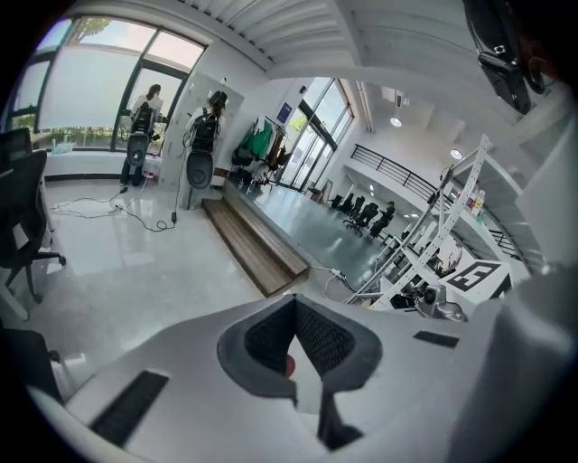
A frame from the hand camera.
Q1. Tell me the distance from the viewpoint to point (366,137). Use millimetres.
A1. Approx. 5948 mm

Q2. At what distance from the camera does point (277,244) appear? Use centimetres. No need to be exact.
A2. Approx. 171 cm

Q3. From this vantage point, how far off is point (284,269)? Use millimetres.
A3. Approx. 1477 mm

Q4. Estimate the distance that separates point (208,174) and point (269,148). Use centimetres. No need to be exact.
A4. Approx. 172 cm

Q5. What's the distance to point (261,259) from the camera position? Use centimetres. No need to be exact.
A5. Approx. 149 cm

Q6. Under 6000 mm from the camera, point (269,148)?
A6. Yes

